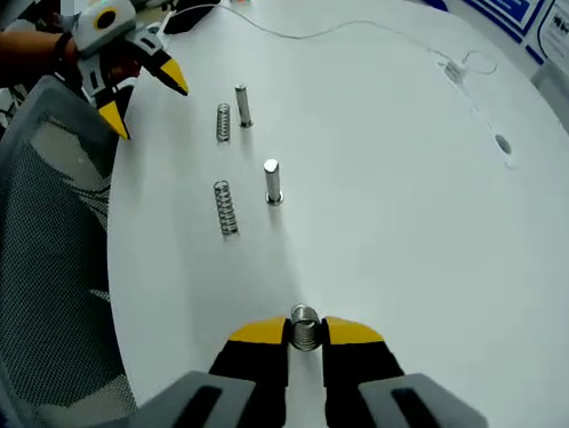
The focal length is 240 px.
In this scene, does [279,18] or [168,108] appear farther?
[279,18]

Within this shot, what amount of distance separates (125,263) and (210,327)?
11.5cm

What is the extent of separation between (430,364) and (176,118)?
0.411 metres

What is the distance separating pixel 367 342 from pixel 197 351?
17.1cm

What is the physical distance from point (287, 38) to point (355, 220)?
0.359 metres

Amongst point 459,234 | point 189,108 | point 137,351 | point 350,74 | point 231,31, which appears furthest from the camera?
point 231,31

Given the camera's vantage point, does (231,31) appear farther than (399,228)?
Yes

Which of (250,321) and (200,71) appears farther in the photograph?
(200,71)

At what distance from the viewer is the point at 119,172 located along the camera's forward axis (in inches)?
9.98

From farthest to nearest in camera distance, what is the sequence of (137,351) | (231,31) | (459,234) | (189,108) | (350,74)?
(231,31) > (350,74) > (189,108) > (459,234) > (137,351)

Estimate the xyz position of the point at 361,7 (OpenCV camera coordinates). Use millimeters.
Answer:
(194, -559, 448)

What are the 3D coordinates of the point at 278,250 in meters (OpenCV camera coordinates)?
(-0.006, 0.033, 0.217)

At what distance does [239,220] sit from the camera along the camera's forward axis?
22.8 centimetres

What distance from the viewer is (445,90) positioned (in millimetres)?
311

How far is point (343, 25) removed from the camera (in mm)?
386

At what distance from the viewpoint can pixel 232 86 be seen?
11.89 inches

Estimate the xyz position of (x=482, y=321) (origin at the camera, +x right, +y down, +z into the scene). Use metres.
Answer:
(0.213, 0.122, 0.178)

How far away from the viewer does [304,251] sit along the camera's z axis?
8.49 inches

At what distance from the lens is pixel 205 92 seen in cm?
30.0

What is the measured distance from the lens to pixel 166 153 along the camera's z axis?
26.0 centimetres

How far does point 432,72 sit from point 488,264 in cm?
35.5

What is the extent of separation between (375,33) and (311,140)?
0.355 metres

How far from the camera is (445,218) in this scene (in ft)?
0.736
